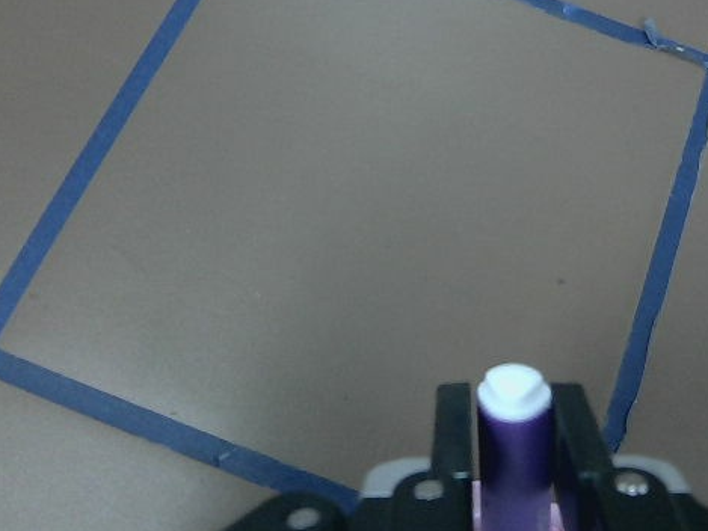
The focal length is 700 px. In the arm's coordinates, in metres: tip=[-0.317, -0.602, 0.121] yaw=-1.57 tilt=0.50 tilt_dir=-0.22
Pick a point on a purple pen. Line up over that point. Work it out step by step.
Purple pen: pixel (514, 391)
Where the gripper would land: (509, 427)
Offset right in the picture ≈ -0.002 m
Offset up in the picture ≈ 0.006 m
Picture right, in the arm's axes = (cos(yaw), sin(yaw)) = (cos(-1.57), sin(-1.57)) = (0.001, -1.000)
Picture up, in the arm's axes = (-sin(yaw), cos(yaw)) = (1.000, 0.001)
Move = offset right × picture right + offset up × picture up = -0.002 × (0.001, -1.000) + 0.006 × (1.000, 0.001) = (0.006, 0.002) m
Target = tip + move = (-0.317, -0.602) + (0.006, 0.002) = (-0.311, -0.600) m
Distance to move = √(0.006² + 0.002²) = 0.006 m
Lined up before moving (within 0.02 m)? 0.006 < 0.02, so yes
